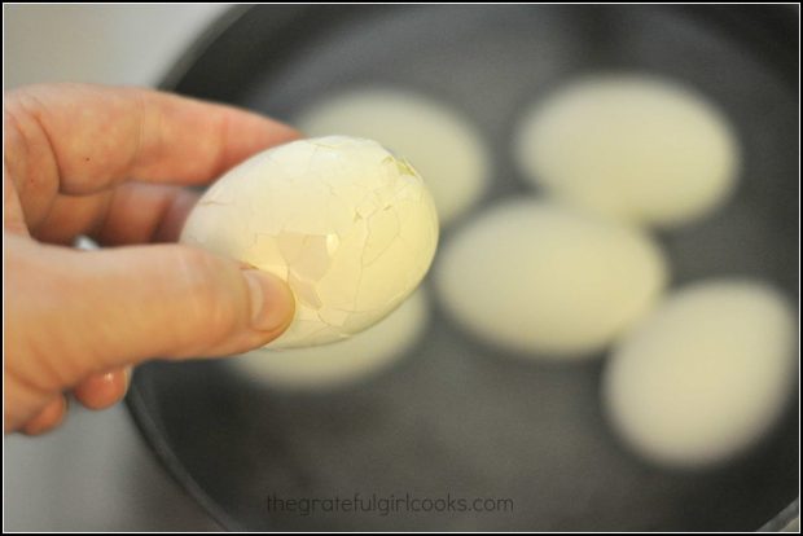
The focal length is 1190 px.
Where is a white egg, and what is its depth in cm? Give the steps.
Location: (324, 229)
Endpoints: (202, 198), (430, 258)
Span in pixels = sqrt((430 - 202)^2 + (258 - 198)^2) = 236 px
Real span: about 5.0 cm
Distance from the camera = focal length * real span / span in pixels = 1190 * 5.0 / 236 = 25.2 cm
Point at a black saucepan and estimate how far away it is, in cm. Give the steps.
Location: (455, 373)
Endpoints: (273, 528), (729, 11)
Span in pixels = sqrt((729 - 273)^2 + (528 - 11)^2) = 689 px
Real span: about 18.8 cm
Distance from the camera = focal length * real span / span in pixels = 1190 * 18.8 / 689 = 32.5 cm
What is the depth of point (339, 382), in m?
0.324
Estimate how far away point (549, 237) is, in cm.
32.4
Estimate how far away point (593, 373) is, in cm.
31.9
